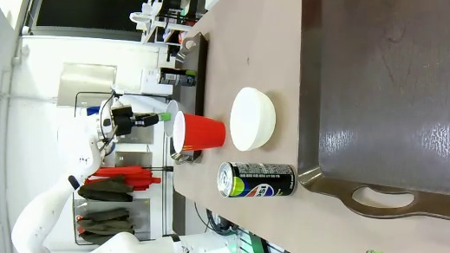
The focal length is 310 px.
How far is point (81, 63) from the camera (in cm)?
322.9
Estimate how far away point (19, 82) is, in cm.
286.2
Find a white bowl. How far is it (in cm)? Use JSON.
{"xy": [253, 112], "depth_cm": 51.8}
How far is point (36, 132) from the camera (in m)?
3.088
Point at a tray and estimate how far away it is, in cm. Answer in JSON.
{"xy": [401, 110], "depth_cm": 32.5}
